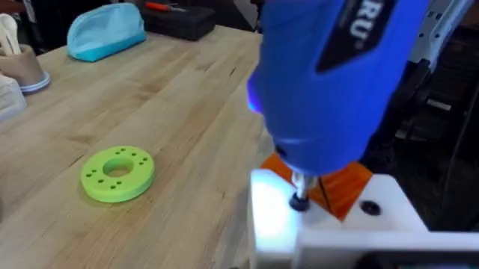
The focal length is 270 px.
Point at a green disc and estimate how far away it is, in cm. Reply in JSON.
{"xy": [118, 169], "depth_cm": 36.7}
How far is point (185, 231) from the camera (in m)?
0.311
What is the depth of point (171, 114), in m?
0.493
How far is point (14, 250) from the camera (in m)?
0.273
